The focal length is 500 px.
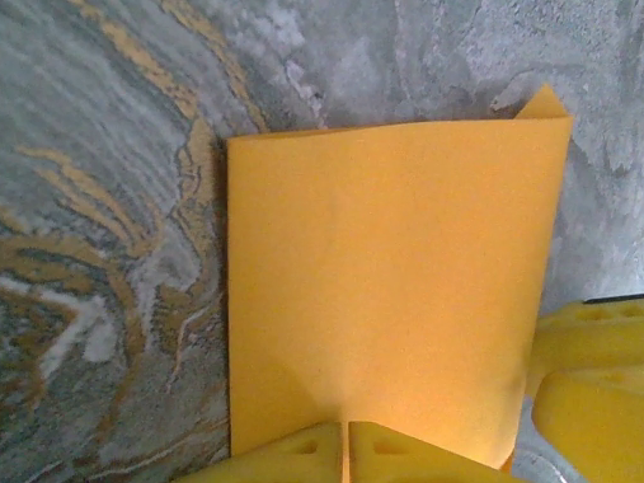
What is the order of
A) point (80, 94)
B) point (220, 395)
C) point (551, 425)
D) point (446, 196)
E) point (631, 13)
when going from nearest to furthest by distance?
point (80, 94)
point (220, 395)
point (446, 196)
point (551, 425)
point (631, 13)

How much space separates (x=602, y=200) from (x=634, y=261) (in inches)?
3.52

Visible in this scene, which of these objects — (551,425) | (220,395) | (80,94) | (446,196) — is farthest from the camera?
(551,425)

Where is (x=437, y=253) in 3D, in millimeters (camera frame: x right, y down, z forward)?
(22, 2, 95)

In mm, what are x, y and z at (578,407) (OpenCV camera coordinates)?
(59, 38, 111)

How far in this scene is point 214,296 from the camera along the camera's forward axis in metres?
0.065

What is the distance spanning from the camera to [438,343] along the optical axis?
10.5 centimetres

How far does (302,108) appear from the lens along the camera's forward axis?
0.222 feet

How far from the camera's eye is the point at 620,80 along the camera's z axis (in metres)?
0.154

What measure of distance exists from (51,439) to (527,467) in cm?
20.7

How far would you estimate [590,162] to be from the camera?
0.508ft

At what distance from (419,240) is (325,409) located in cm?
3.4

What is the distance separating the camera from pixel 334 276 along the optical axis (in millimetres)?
77

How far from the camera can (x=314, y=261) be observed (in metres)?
0.073

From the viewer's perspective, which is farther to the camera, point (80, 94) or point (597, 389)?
point (597, 389)

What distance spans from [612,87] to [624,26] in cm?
1.7

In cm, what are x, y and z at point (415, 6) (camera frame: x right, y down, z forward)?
(1.5, -3.6, 7.8)

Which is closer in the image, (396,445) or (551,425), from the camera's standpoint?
(396,445)

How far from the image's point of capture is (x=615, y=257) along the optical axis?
0.211m

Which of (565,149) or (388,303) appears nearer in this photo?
(388,303)

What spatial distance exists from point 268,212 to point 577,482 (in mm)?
333

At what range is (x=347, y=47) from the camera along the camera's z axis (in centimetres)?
7.0

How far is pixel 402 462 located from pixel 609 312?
0.370 feet
